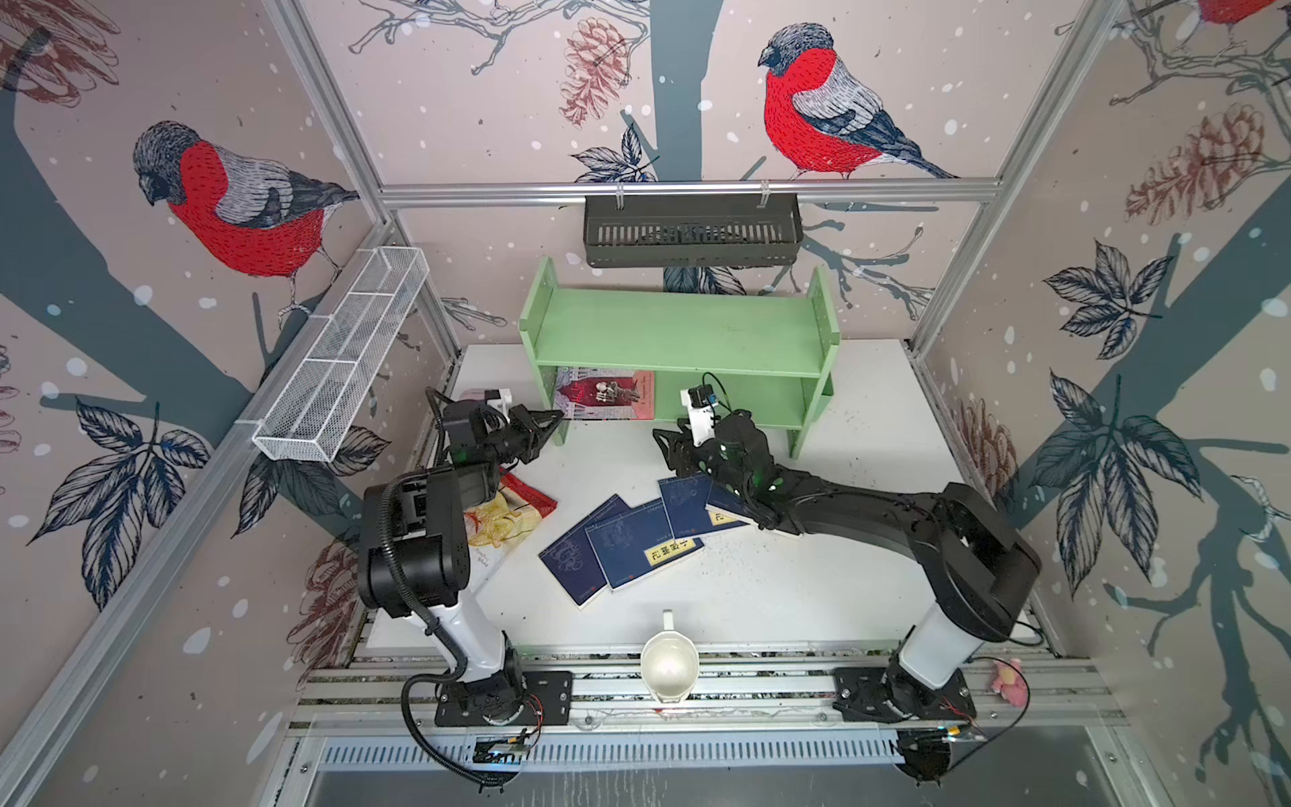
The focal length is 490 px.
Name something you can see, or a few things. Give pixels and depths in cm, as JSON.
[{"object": "white wire mesh tray", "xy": [323, 389], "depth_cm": 74.4}, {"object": "leftmost blue book", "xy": [571, 559], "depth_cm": 87.6}, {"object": "aluminium mounting rail", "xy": [1010, 694], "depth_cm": 72.9}, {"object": "pink small toy", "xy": [1007, 681], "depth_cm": 73.9}, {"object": "black hanging slotted basket", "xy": [620, 229], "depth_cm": 95.3}, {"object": "white ceramic pitcher", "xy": [670, 657], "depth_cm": 76.6}]
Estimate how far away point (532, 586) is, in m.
0.85
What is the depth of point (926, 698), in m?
0.64
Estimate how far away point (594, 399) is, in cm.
96.2
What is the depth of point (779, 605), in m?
0.84
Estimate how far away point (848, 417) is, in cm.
108.5
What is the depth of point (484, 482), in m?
0.71
